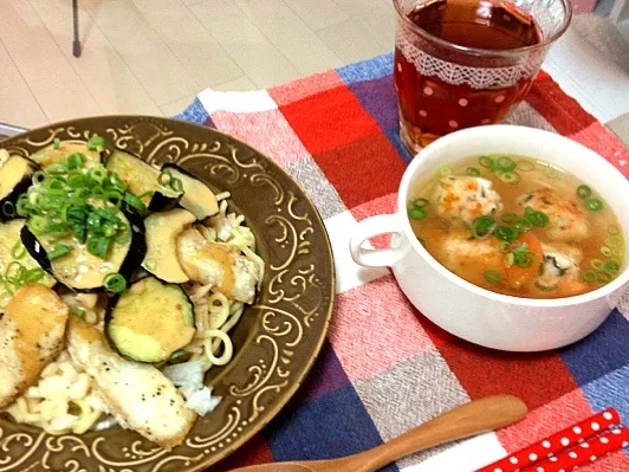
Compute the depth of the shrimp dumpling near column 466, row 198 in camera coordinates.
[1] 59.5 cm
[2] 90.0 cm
[1]

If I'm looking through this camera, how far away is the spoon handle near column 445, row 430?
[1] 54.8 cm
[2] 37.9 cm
[1]

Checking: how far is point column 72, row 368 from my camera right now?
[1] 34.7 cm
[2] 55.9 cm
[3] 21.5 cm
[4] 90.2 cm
[2]

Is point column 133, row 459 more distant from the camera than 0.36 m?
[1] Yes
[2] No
[1]

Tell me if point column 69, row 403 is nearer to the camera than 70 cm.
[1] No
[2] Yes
[2]

